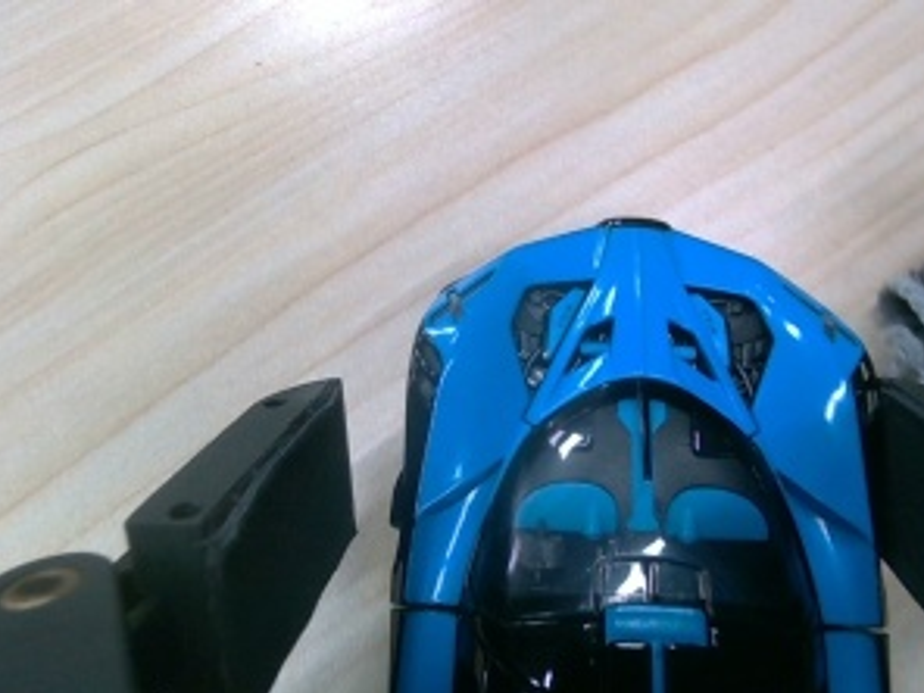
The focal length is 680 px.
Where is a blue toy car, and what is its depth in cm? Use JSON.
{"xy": [641, 585], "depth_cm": 7.2}
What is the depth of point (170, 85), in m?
0.14
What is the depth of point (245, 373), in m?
0.12
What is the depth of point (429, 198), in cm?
13.2
